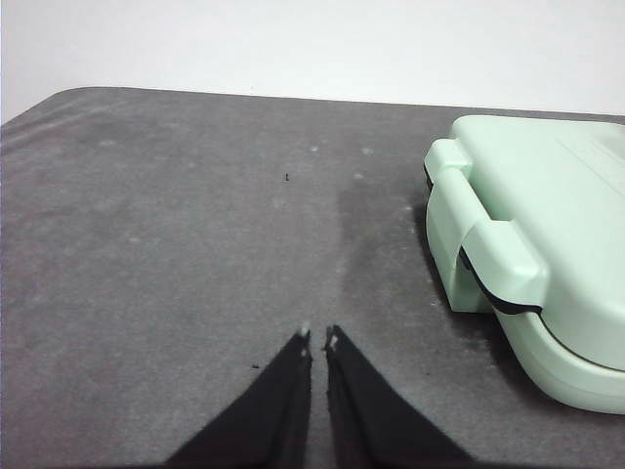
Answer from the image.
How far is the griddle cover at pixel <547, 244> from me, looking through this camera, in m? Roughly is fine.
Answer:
About 0.23 m.
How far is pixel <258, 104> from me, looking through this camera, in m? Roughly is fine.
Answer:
About 0.66 m.
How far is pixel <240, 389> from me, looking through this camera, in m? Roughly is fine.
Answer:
About 0.25 m.
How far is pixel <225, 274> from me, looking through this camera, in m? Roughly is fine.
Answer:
About 0.33 m.
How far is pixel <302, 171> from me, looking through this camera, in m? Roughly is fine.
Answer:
About 0.48 m.
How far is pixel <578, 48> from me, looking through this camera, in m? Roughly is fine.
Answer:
About 0.66 m.
